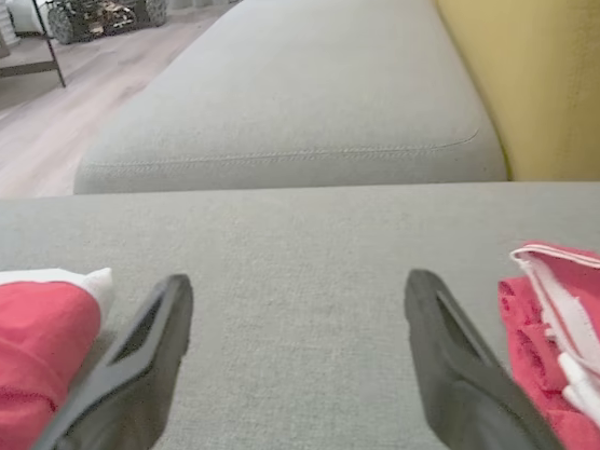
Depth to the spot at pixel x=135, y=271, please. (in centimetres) The camera is 37.5 cm from the spot at pixel x=135, y=271.
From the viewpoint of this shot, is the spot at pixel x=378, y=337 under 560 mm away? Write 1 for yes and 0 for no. 1
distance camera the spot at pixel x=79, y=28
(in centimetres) About 313.2 cm from the camera.
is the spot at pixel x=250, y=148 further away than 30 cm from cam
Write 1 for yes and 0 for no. 1
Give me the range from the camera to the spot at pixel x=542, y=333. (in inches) It's about 10.2 in away.
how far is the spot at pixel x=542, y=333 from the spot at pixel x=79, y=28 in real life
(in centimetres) About 342.0 cm.
